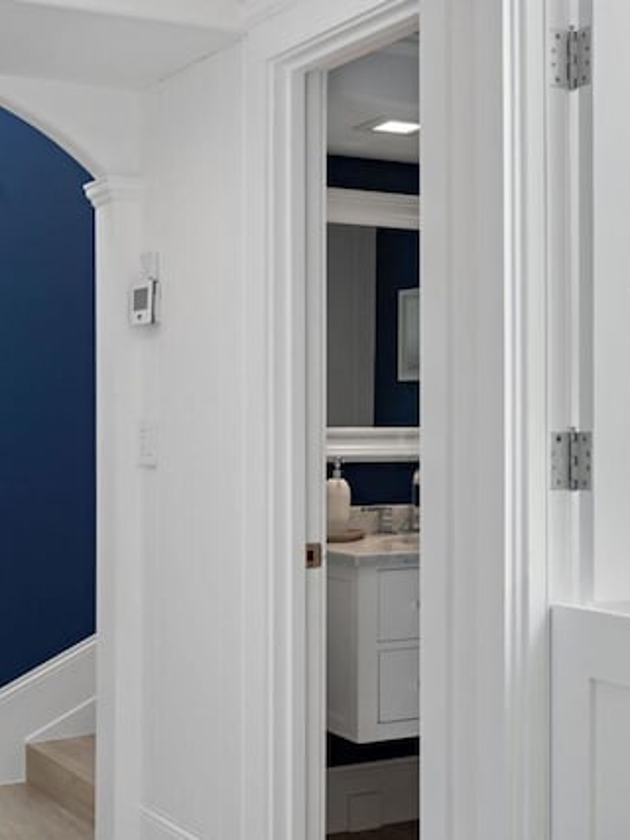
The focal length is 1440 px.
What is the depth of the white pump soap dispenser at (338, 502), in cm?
454.3
